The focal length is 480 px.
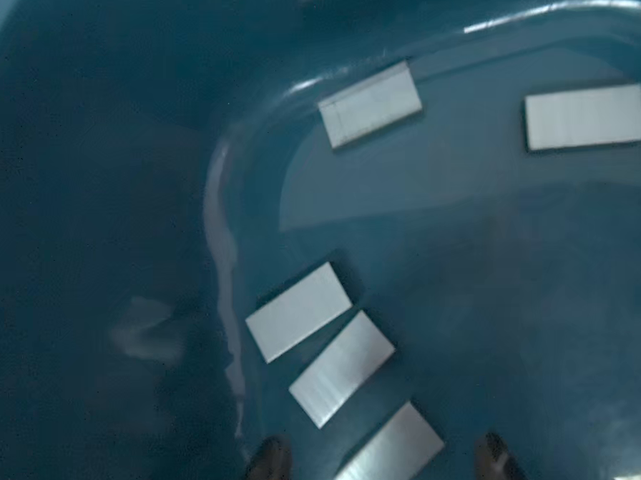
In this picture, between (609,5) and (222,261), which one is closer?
(609,5)

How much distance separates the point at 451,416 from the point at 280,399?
0.04 metres

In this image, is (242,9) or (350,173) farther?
(350,173)

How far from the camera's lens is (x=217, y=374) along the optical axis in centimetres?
13.5

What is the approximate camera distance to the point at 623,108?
0.10 meters

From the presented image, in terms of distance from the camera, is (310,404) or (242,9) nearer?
(242,9)

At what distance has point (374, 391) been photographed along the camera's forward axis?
12.6 centimetres

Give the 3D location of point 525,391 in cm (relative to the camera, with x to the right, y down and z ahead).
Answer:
(5.0, 3.4, 11.5)

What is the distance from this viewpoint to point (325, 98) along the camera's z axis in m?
0.13

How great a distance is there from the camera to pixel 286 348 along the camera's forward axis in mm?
131

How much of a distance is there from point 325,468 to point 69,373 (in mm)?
65

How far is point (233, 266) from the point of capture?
5.40 inches

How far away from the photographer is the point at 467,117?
0.384 feet

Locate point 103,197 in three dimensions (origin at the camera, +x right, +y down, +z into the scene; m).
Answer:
(-0.046, -0.009, 0.109)

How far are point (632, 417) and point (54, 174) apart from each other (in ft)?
0.44

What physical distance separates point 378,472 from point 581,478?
4.8cm

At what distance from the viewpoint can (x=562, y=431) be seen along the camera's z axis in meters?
0.11

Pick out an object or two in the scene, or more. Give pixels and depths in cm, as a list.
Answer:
- deep teal plastic tray [51, 174]: 9.8 cm
